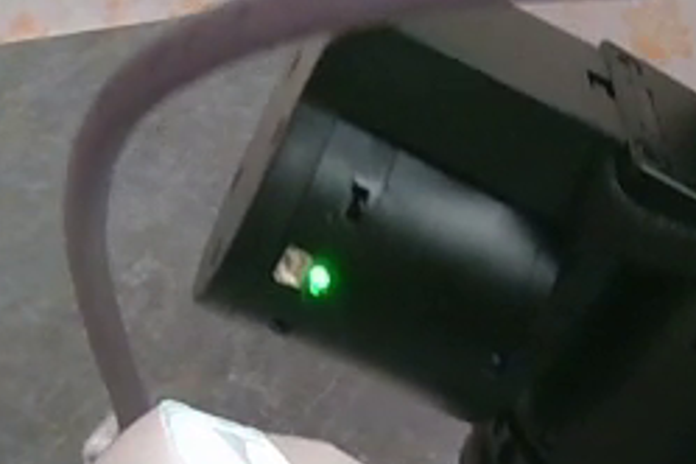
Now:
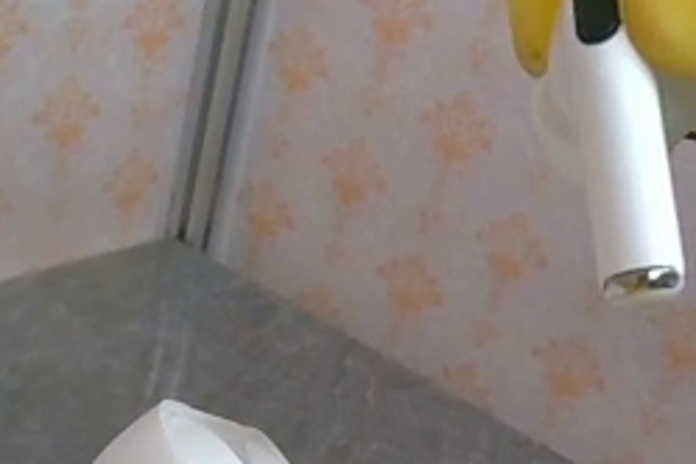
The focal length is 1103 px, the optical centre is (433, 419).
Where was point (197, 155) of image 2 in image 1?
out of view
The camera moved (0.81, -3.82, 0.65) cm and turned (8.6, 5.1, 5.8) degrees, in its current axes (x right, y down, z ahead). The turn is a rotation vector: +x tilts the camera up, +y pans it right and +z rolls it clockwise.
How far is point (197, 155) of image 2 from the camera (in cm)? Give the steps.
Match in image 1: out of view, so can't triangulate
Depth ≈ 87.2 cm
